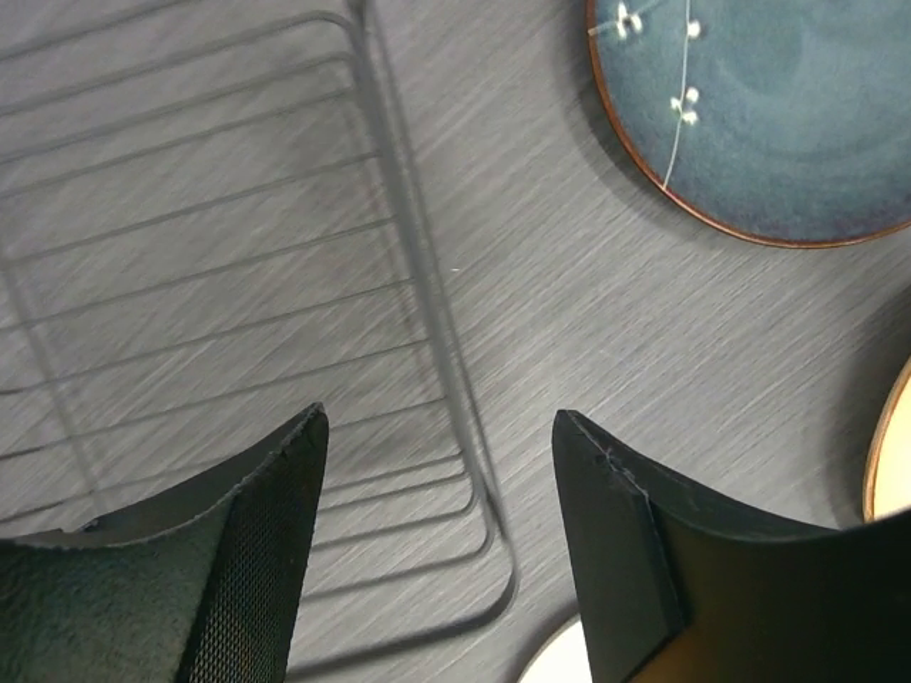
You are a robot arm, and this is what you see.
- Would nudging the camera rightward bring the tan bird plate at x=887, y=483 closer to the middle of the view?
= yes
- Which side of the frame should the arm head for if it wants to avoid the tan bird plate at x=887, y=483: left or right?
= left
